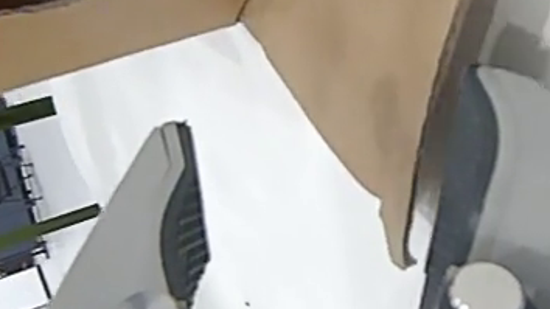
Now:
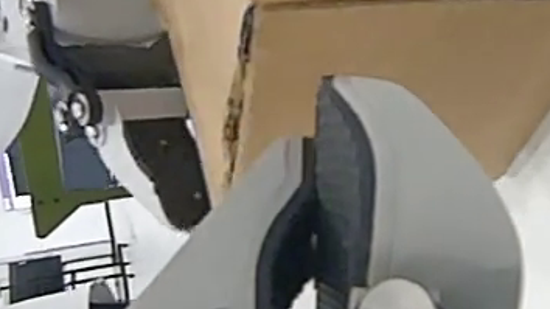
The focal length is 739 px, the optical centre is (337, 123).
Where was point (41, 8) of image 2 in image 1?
out of view
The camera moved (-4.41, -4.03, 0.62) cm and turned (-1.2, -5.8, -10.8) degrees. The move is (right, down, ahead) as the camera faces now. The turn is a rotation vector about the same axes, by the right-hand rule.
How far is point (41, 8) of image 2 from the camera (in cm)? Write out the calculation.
Same point in image 1: out of view, so can't triangulate
Depth by eye: about 20.8 cm
